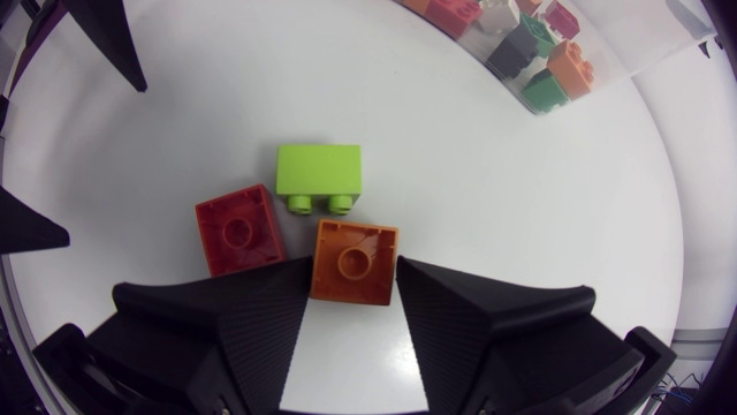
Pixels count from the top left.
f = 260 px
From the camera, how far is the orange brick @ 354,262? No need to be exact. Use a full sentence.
From the viewpoint of this photo, the orange brick @ 354,262 is 12 cm away.
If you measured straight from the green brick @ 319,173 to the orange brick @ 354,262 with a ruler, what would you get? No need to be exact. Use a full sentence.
Going straight from the green brick @ 319,173 to the orange brick @ 354,262 covers 5 cm.
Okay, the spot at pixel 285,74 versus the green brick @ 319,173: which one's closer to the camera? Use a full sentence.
Of the spot at pixel 285,74 and the green brick @ 319,173, the shallower in depth is the green brick @ 319,173.
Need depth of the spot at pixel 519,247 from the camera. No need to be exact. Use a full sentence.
The spot at pixel 519,247 lies at roughly 13 cm from the camera.
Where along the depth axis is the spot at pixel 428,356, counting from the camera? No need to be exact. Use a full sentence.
The spot at pixel 428,356 lies at roughly 8 cm from the camera.
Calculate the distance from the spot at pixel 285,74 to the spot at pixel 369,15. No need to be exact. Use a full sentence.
Taking depth into account, the spot at pixel 285,74 and the spot at pixel 369,15 are 8 cm apart.
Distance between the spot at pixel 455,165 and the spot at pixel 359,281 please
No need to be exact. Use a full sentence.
Going straight from the spot at pixel 455,165 to the spot at pixel 359,281 covers 8 cm.
